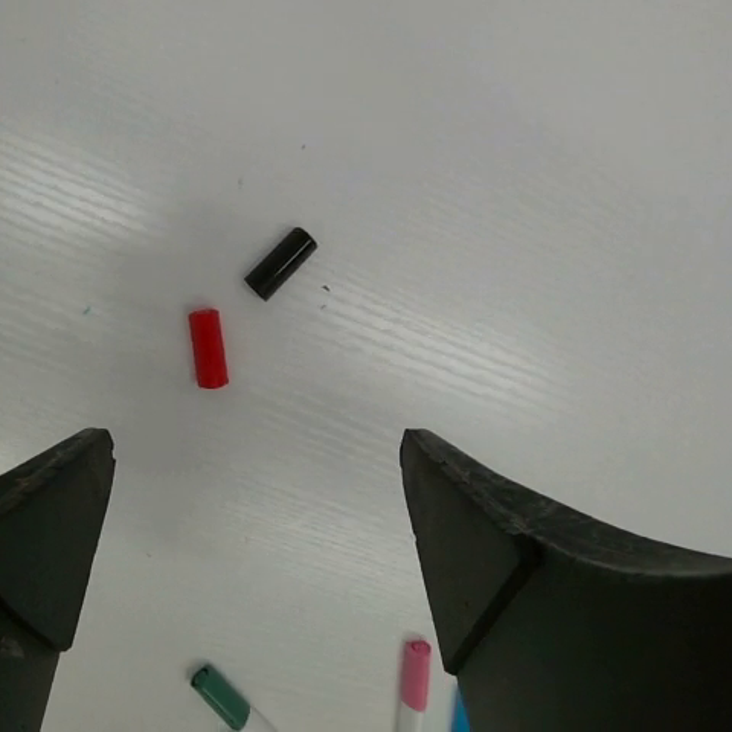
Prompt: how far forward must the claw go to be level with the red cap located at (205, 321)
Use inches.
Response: Around 3.2 inches

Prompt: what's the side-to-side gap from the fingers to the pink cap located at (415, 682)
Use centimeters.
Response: 7.1 centimeters to the right

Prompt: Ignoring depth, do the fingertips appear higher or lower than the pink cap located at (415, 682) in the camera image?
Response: Higher

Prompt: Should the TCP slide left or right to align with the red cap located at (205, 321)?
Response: Left

